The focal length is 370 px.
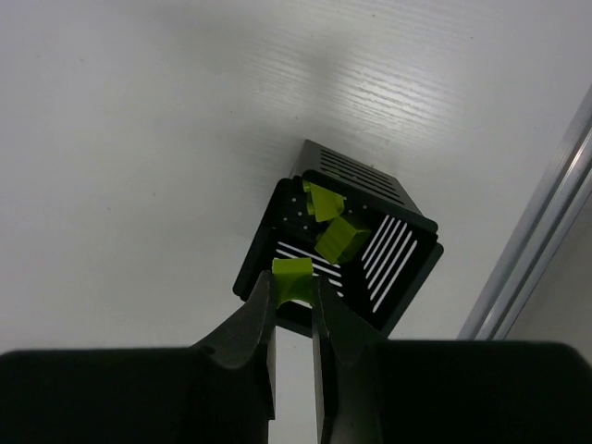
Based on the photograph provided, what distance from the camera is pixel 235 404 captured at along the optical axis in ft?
0.17

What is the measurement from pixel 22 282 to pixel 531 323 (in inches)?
18.14

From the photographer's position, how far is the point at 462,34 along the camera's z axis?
0.767 feet

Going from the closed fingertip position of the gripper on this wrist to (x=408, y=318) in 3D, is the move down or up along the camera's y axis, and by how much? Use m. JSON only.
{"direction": "down", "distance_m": 0.059}

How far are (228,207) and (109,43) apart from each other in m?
0.14

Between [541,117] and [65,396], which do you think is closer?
[65,396]

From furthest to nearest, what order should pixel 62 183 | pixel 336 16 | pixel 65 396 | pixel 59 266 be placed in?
pixel 59 266, pixel 62 183, pixel 336 16, pixel 65 396

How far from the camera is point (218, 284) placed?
0.31m

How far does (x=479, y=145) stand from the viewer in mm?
260

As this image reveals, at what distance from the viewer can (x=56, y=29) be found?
24.2 cm

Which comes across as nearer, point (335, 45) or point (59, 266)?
point (335, 45)

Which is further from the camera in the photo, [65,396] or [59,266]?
[59,266]

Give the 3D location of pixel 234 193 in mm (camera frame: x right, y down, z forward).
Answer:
(-53, -25, 281)

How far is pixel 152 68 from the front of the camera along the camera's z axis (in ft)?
0.82

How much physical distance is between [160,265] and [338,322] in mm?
253

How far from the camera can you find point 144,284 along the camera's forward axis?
0.32m

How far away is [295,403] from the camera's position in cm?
36.2

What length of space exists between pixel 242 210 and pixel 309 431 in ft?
0.81

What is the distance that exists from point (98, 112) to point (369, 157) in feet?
0.66

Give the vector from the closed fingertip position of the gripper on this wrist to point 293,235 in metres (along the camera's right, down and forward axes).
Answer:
(-0.004, -0.015, 0.134)

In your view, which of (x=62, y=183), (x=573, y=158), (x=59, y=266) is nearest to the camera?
(x=573, y=158)

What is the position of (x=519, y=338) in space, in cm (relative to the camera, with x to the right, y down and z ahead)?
(20.1, 10.3, 33.4)

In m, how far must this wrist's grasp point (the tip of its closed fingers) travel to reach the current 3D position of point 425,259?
0.07

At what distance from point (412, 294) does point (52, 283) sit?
30.9 centimetres

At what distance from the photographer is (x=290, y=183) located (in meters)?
0.17

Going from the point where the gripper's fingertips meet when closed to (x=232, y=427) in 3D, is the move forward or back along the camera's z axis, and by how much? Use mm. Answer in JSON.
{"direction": "back", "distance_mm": 95}

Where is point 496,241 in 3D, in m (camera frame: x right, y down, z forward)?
(0.154, 0.012, 0.287)
